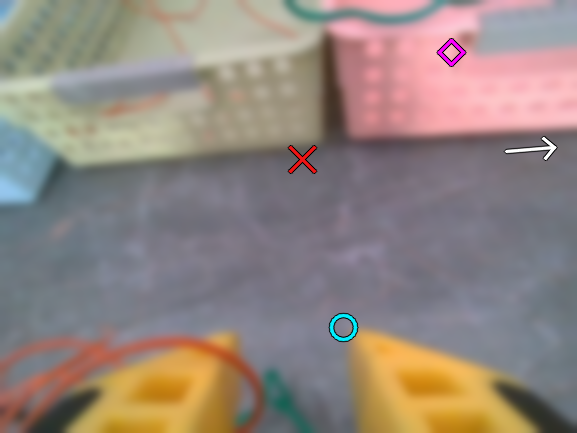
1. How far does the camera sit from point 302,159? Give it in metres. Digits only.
0.235
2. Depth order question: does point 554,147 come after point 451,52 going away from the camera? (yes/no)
yes
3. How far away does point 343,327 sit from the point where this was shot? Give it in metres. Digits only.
0.176
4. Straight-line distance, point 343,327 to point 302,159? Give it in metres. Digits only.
0.112
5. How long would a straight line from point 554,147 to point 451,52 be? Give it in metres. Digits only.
0.099
